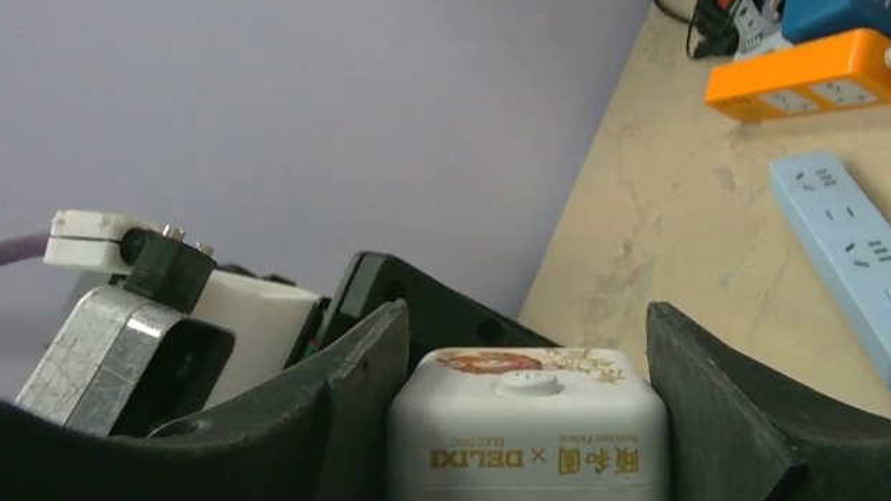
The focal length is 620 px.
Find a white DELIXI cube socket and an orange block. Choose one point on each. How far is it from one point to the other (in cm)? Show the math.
White DELIXI cube socket: pixel (529, 428), depth ≈ 10.7 cm
Orange block: pixel (827, 74), depth ≈ 40.5 cm
Offset in the image plane ≈ 22.6 cm
Depth offset = 40.5 − 10.7 = 29.8 cm
Distance = √(offset in the image plane² + depth offset²) = √(22.6² + 29.8²) = 37.4 cm
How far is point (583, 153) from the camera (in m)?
0.817
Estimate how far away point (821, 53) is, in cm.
41.3
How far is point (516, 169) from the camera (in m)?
0.795
